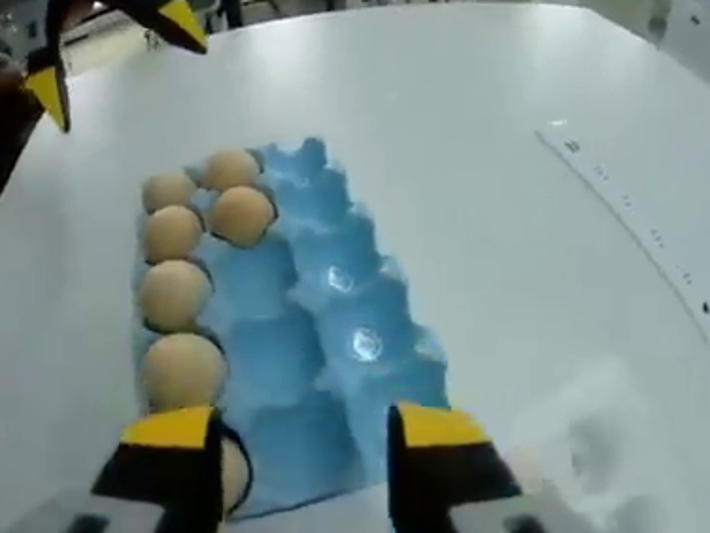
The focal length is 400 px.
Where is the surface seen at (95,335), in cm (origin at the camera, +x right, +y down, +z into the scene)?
(-15.9, 4.8, 20.8)

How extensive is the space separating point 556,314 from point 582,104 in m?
0.281

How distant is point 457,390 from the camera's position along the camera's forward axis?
190 mm

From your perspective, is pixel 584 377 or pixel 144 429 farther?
pixel 584 377

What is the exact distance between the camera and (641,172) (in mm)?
291

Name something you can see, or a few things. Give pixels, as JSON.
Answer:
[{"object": "egg tray", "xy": [338, 303]}]

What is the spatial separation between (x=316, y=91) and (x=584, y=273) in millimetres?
303

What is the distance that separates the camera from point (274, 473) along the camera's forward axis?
0.144m

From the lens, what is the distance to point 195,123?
1.157 ft

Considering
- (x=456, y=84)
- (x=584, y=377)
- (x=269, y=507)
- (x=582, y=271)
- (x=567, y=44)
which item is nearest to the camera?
(x=269, y=507)

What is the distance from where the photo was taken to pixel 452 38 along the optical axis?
467 millimetres

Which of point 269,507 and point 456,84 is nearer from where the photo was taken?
point 269,507

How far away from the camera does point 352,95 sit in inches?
14.46

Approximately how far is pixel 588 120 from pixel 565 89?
65mm

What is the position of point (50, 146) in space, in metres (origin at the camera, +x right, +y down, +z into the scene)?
(-0.364, -0.136, 0.358)

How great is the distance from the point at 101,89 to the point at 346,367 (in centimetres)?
53.5

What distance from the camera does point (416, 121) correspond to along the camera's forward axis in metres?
0.335

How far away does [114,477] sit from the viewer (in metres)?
0.067
